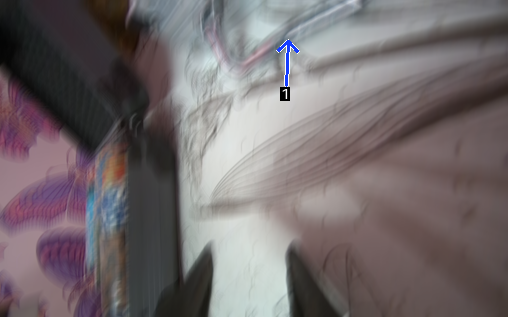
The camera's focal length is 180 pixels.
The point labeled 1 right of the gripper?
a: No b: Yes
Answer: b
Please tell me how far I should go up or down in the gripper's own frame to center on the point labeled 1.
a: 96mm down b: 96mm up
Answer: b
